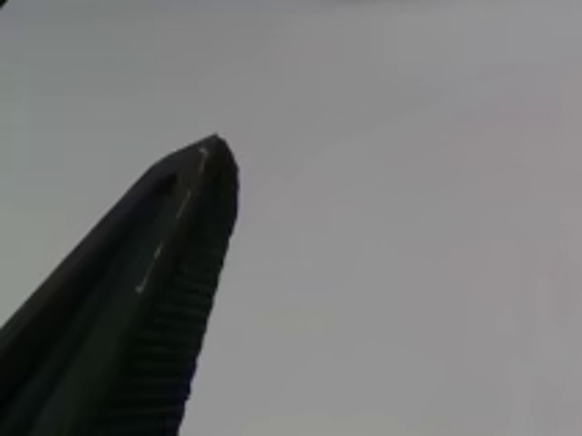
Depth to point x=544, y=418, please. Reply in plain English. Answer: Measured from the camera, point x=544, y=418 is 26 centimeters away.
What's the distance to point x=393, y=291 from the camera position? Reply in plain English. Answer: Point x=393, y=291 appears at a camera distance of 31 centimeters.
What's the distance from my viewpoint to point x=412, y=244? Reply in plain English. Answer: Seen from the camera, point x=412, y=244 lies at a depth of 33 centimeters.
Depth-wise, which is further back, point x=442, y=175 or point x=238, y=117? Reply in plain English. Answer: Comparing how far point x=442, y=175 and point x=238, y=117 are from the camera, the farther is point x=238, y=117.
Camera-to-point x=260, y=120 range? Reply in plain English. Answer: The z-distance from the camera to point x=260, y=120 is 40 centimeters.
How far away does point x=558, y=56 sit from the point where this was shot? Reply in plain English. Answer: The estimated depth of point x=558, y=56 from the camera is 41 centimeters.
